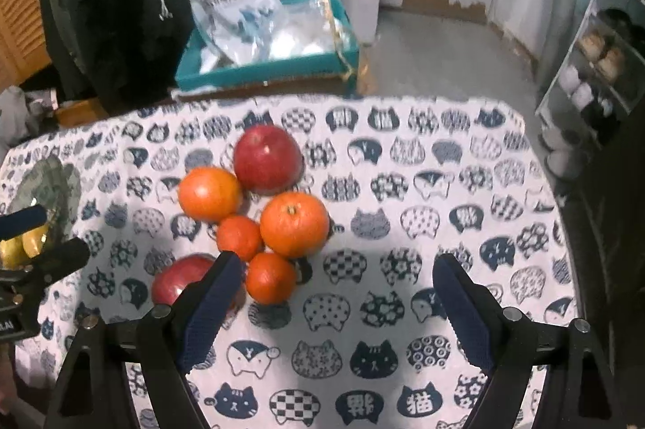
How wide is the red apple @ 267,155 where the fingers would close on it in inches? Looks like 2.7 inches.
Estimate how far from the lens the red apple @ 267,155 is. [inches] The camera is 9.8 inches from the red apple @ 267,155.
